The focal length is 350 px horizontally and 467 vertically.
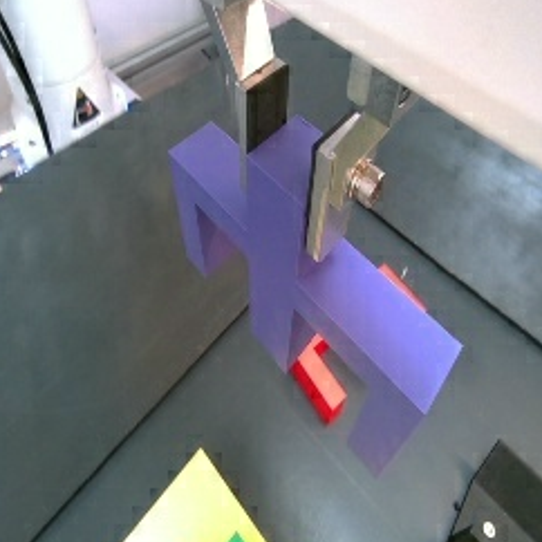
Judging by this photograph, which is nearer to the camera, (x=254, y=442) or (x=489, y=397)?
(x=254, y=442)

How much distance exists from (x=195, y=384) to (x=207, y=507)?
12.3 centimetres

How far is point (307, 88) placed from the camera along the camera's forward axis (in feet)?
1.59

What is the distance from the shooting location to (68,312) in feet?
1.04

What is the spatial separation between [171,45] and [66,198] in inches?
23.17

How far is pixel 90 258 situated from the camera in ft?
1.08

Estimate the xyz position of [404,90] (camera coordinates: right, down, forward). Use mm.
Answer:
(39, -39, 102)

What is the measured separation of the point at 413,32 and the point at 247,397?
35.1 centimetres

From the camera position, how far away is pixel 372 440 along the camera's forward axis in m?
0.18

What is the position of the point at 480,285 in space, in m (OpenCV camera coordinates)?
(0.275, 0.014, 0.459)

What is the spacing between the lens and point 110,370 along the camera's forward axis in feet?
1.11

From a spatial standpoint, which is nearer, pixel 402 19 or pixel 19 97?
pixel 402 19

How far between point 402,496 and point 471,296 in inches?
9.15

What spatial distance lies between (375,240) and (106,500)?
0.41 m

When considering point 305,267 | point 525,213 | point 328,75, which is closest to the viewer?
point 305,267

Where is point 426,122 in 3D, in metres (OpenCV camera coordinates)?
(0.213, -0.153, 0.480)

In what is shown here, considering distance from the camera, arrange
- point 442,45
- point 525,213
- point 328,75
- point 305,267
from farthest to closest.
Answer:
point 328,75
point 525,213
point 305,267
point 442,45

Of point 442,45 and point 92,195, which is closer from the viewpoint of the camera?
point 442,45

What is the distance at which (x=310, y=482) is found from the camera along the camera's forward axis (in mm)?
343

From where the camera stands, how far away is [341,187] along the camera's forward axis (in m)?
0.12

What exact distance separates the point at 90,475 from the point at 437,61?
37.6 cm

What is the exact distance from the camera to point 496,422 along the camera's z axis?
0.38m

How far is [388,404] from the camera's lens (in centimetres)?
15.4
